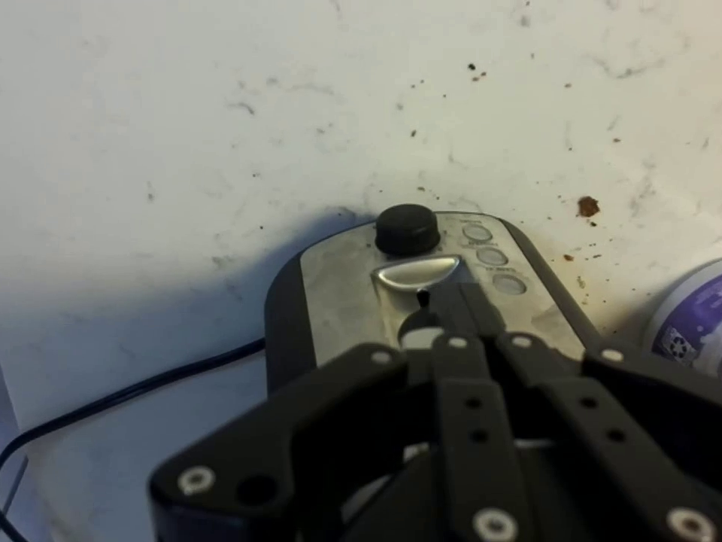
Q1. i wonder if the black knob is wider than 0.01 metres
A: Yes B: No
A1. A

